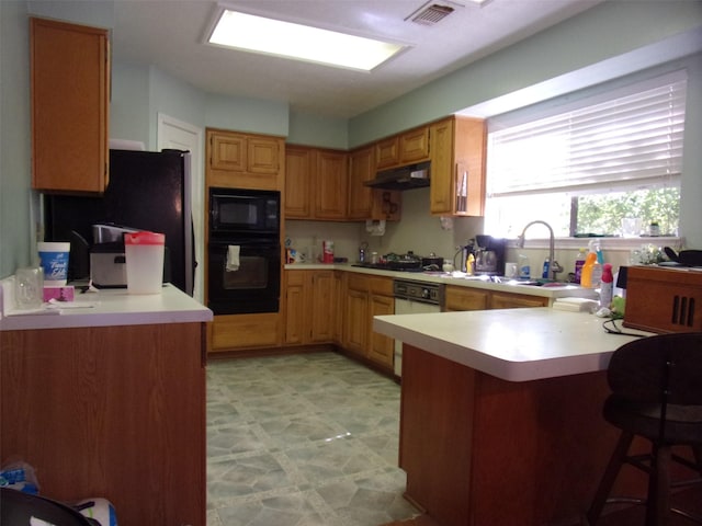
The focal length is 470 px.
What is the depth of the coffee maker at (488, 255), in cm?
358.0
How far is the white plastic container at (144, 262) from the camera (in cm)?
196.8
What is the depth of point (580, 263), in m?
2.979
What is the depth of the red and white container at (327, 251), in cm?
531.2
